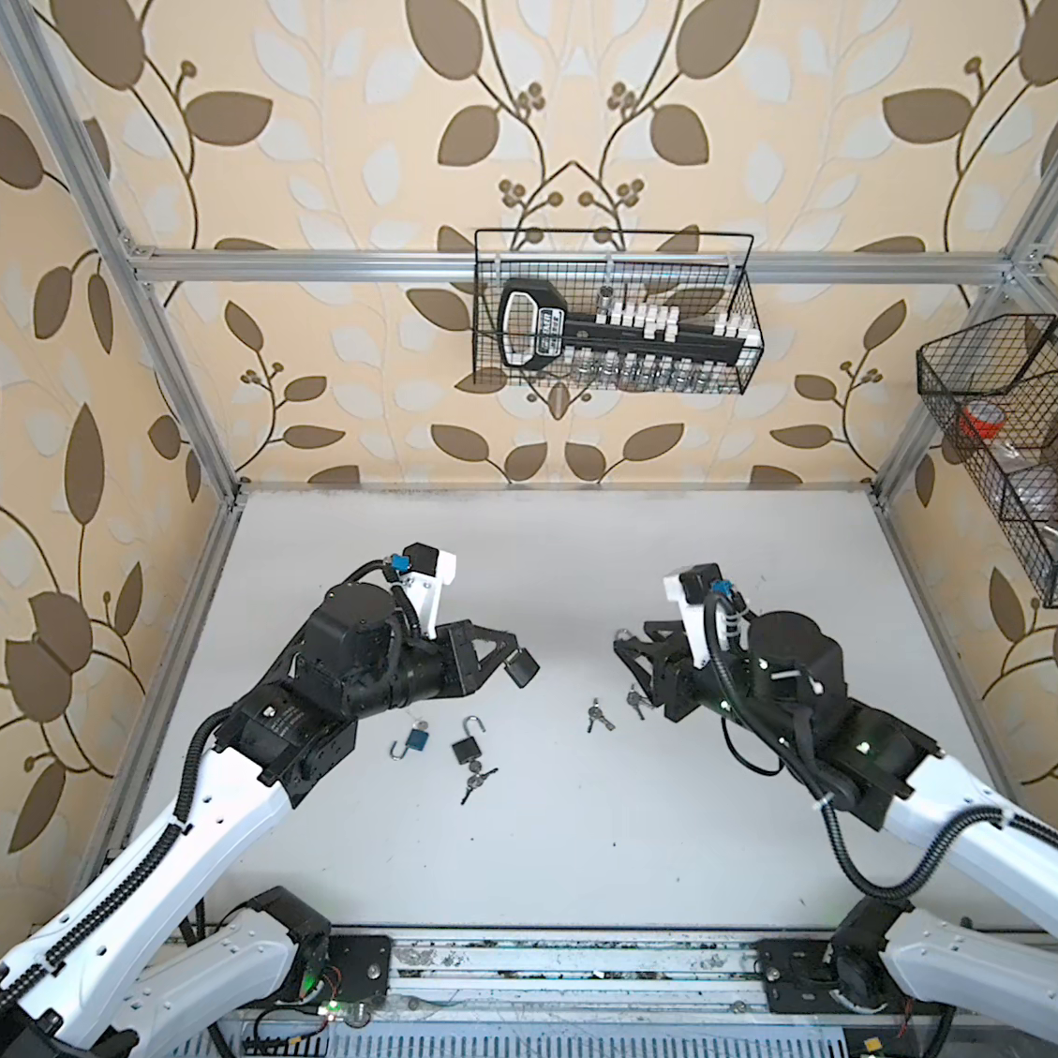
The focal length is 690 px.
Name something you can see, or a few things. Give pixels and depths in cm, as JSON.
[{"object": "large black padlock", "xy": [465, 751], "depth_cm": 91.6}, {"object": "large padlock key bunch", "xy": [476, 777], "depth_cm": 89.2}, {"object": "blue padlock", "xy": [417, 739], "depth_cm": 92.9}, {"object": "aluminium frame horizontal bar", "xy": [148, 266], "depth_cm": 92.9}, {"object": "aluminium base rail", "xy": [397, 1002], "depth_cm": 73.6}, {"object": "red item in basket", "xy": [982, 419], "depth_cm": 89.9}]
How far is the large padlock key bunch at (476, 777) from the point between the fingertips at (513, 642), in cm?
27.6
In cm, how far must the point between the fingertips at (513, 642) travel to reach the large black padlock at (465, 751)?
27.8
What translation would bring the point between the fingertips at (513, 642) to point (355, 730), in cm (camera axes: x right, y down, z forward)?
-12.5, 5.1, -15.7
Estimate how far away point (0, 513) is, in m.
0.74
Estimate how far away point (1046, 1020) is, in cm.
51.0
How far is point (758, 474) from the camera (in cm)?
124.5
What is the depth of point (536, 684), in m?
0.70
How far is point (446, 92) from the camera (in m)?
0.80
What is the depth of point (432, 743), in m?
0.94
